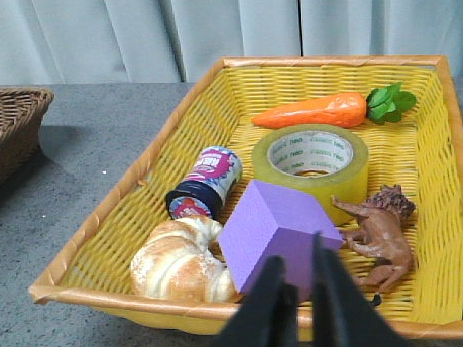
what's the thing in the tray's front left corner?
A croissant
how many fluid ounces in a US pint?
There are 16 US fluid ounces in a US pint.
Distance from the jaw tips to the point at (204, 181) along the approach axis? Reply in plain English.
Approximately 0.310 m.
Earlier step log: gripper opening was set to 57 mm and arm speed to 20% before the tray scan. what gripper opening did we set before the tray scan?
57 mm
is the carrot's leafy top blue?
No, the leafy top is green.
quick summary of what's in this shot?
A yellow tray on a grey surface holds an assortment of items, including a toy carrot, a roll of tape, a croissant and a purple block, with part of a brown basket off to the left.
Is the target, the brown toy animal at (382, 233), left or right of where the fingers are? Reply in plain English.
Confirmed: right.
